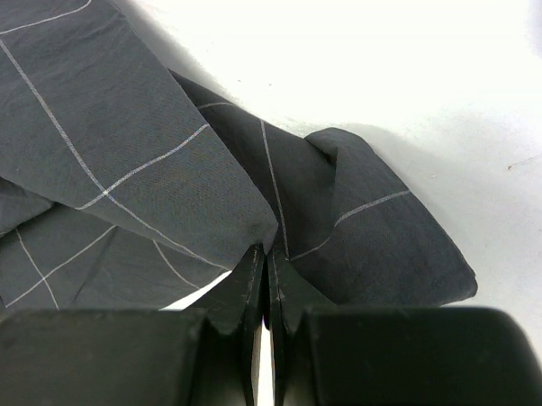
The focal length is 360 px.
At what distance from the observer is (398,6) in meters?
0.170

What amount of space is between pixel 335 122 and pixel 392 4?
0.061 metres

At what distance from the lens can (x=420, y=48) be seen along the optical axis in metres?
0.172

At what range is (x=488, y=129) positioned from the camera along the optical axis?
17.3 centimetres

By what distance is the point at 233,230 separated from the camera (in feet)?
0.464

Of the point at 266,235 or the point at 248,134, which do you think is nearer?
the point at 266,235

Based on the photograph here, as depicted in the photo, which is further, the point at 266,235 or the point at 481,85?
the point at 481,85

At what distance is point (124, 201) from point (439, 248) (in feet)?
0.446

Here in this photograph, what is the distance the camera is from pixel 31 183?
6.20 inches

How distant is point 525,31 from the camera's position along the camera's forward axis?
162mm

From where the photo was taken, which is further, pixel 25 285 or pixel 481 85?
pixel 25 285

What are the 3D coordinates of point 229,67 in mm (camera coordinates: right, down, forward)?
(-23, -74, 191)

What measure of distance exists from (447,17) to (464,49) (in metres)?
0.017

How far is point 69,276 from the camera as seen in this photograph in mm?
219

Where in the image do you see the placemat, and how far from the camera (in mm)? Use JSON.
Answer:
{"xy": [115, 123], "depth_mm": 155}

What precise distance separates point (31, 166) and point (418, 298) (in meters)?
0.179

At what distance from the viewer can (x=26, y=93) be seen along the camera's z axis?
0.533ft

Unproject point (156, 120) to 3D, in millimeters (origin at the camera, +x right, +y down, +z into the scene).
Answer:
(-51, -36, 155)
